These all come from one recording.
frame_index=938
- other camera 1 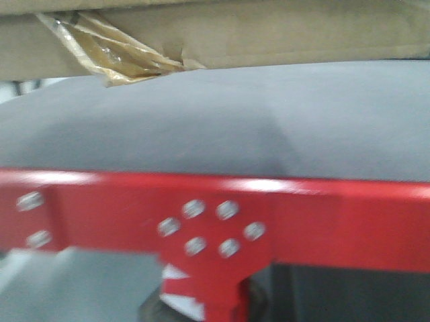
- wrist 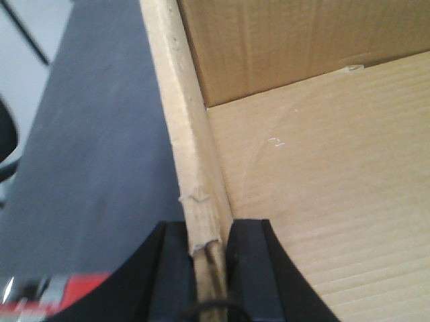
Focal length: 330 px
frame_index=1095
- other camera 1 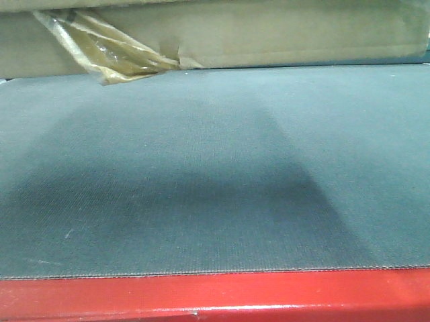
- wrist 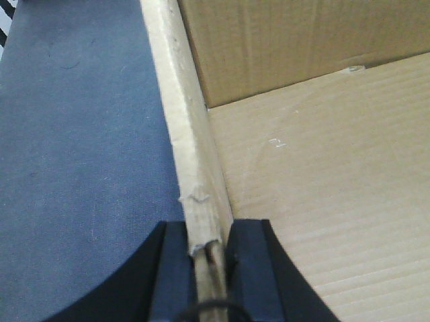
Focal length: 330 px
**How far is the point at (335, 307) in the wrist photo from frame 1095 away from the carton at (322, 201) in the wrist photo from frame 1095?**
8.0 cm

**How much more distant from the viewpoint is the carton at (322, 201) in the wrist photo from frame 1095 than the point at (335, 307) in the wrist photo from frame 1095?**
3.7 cm

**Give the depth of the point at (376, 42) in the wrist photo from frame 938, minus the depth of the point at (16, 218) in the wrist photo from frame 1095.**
-12.7 cm

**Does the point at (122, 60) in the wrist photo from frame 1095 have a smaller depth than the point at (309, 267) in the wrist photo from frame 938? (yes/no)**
No

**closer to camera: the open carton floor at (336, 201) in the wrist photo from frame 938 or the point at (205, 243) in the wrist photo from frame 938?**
The point at (205, 243) in the wrist photo from frame 938

